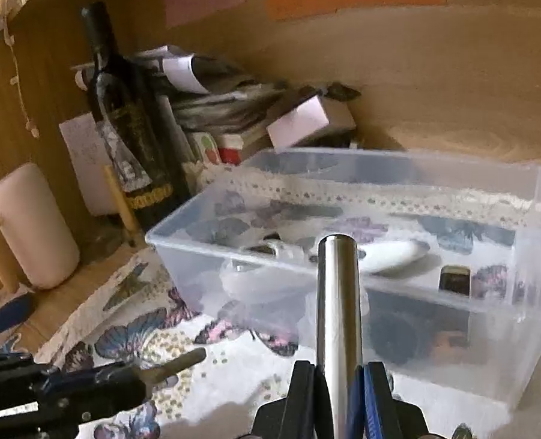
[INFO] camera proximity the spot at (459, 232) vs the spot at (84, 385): spot at (84, 385)
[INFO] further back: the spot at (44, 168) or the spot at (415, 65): spot at (44, 168)
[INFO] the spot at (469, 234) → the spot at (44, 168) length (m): 0.507
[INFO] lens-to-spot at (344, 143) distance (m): 0.396
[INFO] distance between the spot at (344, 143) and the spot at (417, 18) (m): 0.161
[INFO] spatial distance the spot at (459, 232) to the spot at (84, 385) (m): 0.299
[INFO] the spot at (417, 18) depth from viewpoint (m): 0.319
